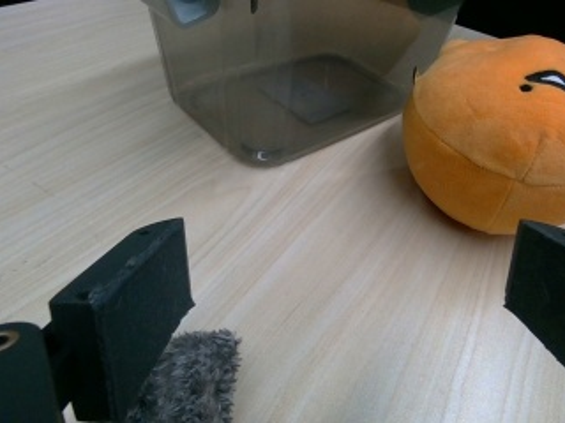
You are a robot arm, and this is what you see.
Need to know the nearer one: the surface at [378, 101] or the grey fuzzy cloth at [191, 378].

grey fuzzy cloth at [191, 378]

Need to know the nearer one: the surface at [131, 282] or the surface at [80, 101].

surface at [131, 282]

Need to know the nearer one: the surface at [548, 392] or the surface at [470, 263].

surface at [548, 392]

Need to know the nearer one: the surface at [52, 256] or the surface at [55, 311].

surface at [55, 311]

